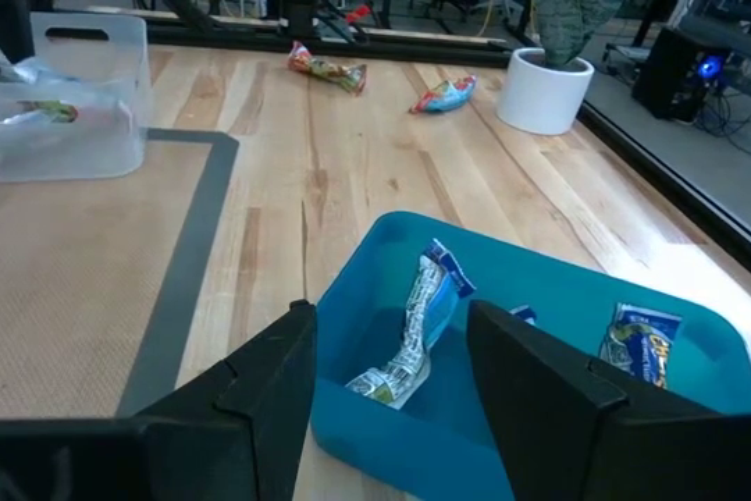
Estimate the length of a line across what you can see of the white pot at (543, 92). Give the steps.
Real span ≈ 8.9 cm
Edges: (506, 81), (580, 103)
Span in pixels = sqrt((580 - 506)^2 + (103 - 81)^2) = 77 px
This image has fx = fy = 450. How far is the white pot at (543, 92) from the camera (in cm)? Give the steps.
Depth = focal length * real span / span in pixels = 450 * 8.9 / 77 = 52.0 cm
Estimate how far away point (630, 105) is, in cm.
327.2
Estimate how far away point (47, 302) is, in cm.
26.8
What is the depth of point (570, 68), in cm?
52.7
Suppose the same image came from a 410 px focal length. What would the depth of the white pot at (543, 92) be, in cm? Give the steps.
Depth = focal length * real span / span in pixels = 410 * 8.9 / 77 = 47.4 cm
